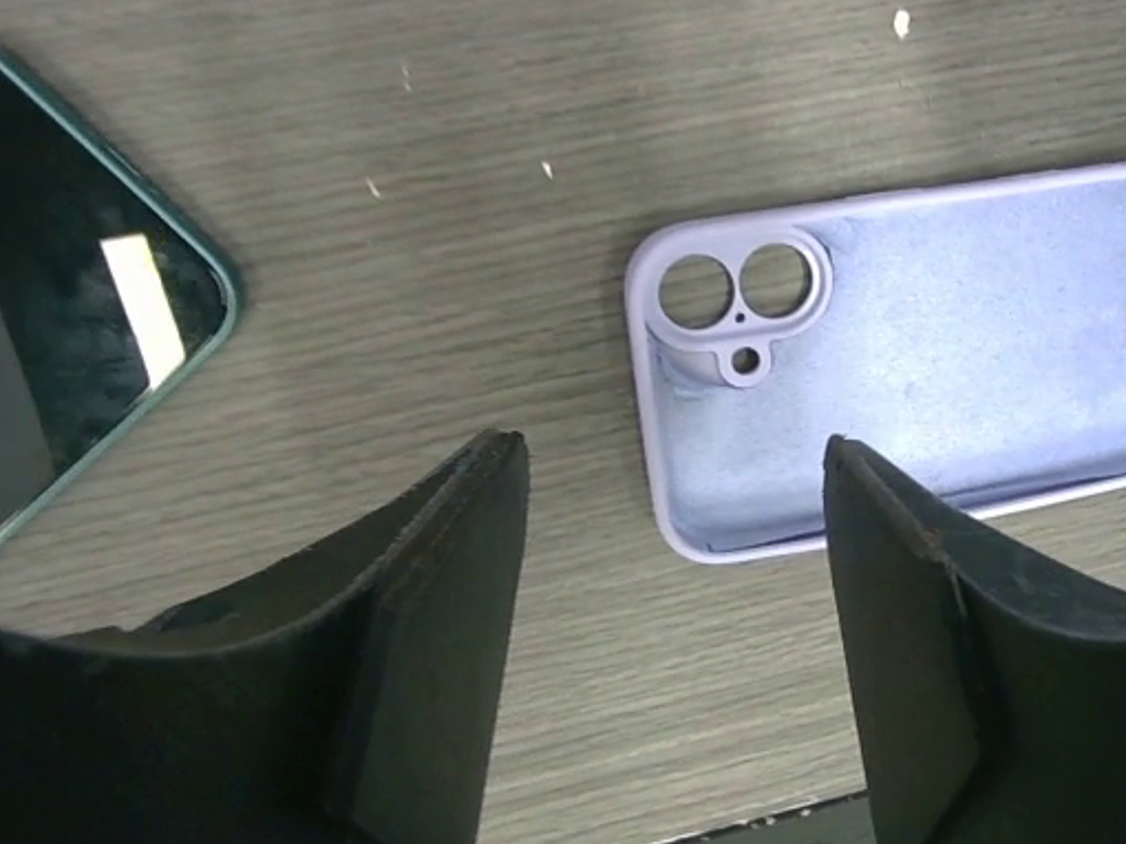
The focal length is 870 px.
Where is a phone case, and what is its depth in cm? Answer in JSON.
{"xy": [1036, 339], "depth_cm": 20.3}
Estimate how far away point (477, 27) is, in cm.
16.8
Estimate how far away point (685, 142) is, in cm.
18.0
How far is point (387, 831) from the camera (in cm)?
8.1
